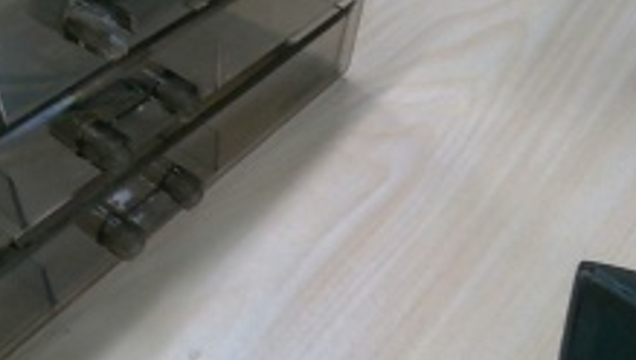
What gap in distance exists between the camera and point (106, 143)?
146mm

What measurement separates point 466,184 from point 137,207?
0.387 ft

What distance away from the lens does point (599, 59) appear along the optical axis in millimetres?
302

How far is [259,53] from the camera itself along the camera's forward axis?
0.198 m

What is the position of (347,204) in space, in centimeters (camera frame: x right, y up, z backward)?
(0.9, -0.9, -21.9)

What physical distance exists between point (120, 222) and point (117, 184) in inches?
0.51

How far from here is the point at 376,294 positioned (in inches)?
7.73

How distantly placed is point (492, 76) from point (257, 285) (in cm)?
14.7

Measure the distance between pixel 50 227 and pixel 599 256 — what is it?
174 millimetres

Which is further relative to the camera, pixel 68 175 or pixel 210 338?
pixel 210 338

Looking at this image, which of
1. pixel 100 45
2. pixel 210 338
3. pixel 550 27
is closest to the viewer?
pixel 100 45

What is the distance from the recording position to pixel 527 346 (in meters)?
0.194

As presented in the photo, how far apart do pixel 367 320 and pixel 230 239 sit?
0.161ft

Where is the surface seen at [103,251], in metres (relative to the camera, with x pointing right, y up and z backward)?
(-0.062, -0.020, -0.174)

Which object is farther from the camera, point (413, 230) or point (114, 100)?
point (413, 230)

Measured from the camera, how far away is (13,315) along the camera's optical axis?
0.152 m

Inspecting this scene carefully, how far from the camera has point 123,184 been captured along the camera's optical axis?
0.167 metres

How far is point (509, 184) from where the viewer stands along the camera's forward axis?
24.0 cm

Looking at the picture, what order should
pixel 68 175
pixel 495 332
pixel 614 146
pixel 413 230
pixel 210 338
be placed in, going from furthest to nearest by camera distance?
pixel 614 146
pixel 413 230
pixel 495 332
pixel 210 338
pixel 68 175

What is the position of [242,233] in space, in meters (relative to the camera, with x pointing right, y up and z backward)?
(-0.025, -0.017, -0.203)

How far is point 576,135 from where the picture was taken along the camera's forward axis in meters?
0.265

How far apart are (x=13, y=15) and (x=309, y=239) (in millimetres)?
120

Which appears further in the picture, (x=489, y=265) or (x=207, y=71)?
(x=489, y=265)
